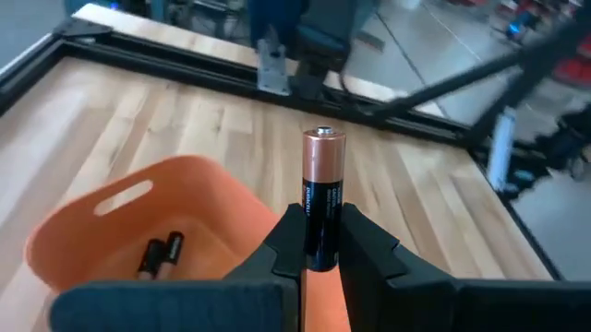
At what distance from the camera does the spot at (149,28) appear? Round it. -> 53 cm
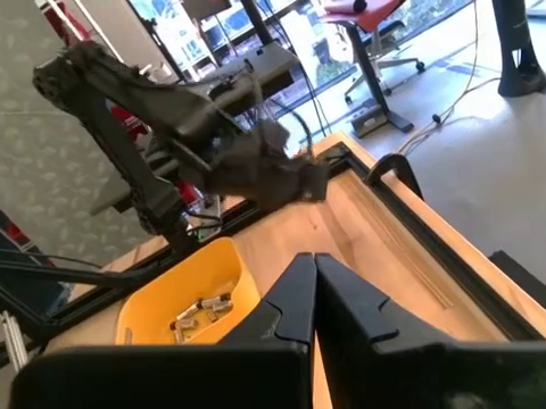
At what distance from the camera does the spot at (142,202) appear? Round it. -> 66 cm
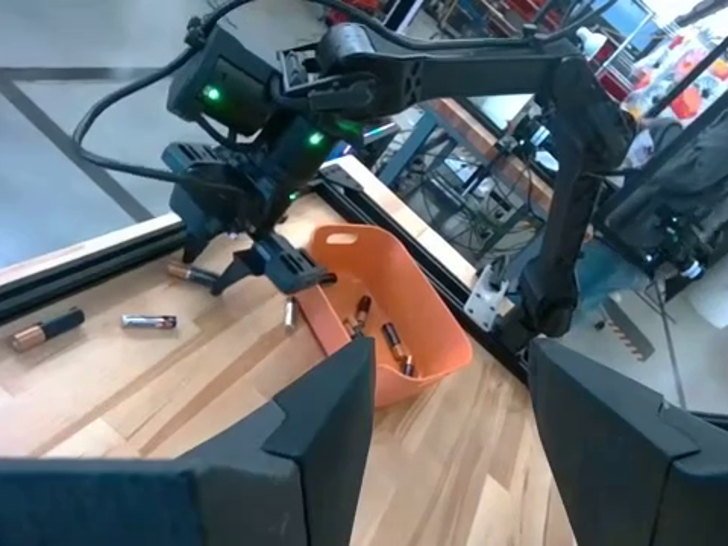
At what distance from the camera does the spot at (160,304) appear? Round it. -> 46 cm
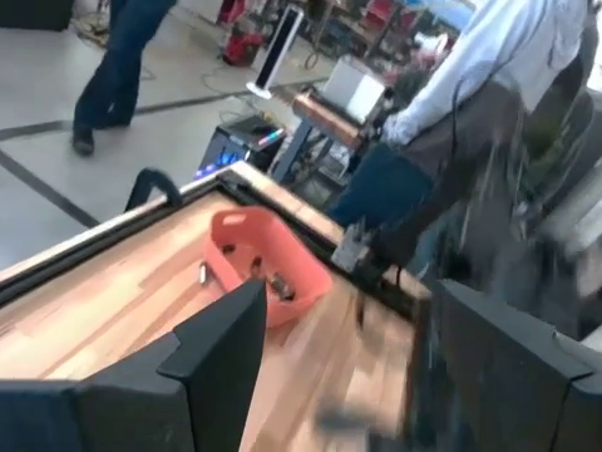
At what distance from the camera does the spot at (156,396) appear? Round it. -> 5 cm
